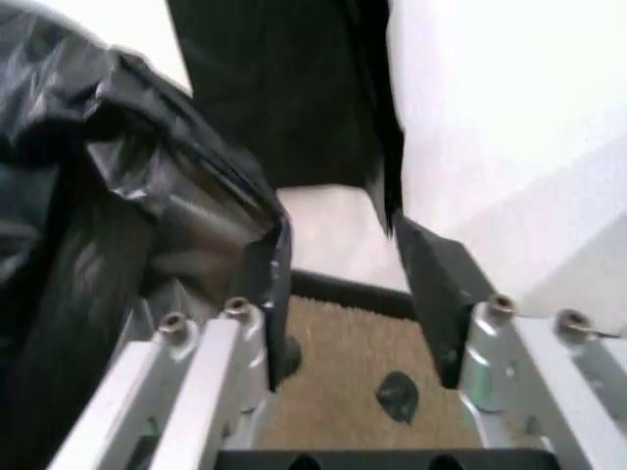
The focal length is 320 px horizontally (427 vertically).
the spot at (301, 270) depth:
23.7 inches.
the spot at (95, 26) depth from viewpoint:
17.6 inches.
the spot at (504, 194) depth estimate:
16.4 inches.
